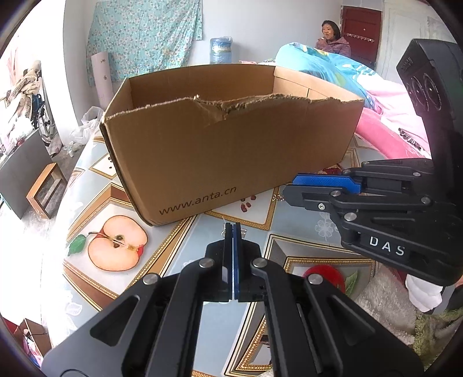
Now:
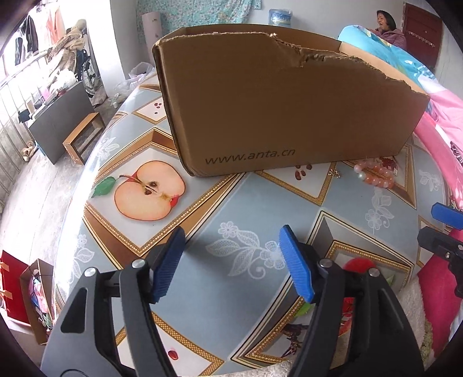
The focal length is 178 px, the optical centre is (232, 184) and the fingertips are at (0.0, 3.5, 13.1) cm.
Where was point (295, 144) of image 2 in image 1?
[235, 182]
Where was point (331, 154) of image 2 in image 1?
[273, 181]
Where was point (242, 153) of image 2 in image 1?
[189, 200]
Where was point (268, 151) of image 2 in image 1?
[212, 193]
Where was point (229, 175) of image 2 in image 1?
[182, 220]
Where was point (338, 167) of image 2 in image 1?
[281, 191]
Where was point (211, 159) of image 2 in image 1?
[164, 210]
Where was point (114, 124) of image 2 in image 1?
[74, 181]
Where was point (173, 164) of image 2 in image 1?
[133, 217]
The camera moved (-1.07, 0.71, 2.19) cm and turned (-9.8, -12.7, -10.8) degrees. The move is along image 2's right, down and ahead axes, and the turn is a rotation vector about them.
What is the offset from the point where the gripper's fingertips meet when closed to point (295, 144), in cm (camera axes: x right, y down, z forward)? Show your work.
Same point in image 1: (235, 182)
Lens distortion: too large to triangulate
Estimated depth: about 13.9 cm
Right of the camera: about 5.2 cm
Down from the camera: about -3.3 cm
Offset = (right, down, depth) - fingertips = (5.2, -3.3, 13.9) - (0.0, 3.5, 13.1) = (5.2, -6.8, 0.8) cm
If I closed now, would that point be between the fingertips? no
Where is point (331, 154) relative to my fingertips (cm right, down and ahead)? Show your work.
Same point in image 1: (273, 181)
Lens distortion: too large to triangulate
Estimated depth: about 15.7 cm
Right of the camera: about 9.9 cm
Down from the camera: about -3.0 cm
Offset = (right, down, depth) - fingertips = (9.9, -3.0, 15.7) - (0.0, 3.5, 13.1) = (9.9, -6.5, 2.6) cm
If I closed now, would that point be between the fingertips? no
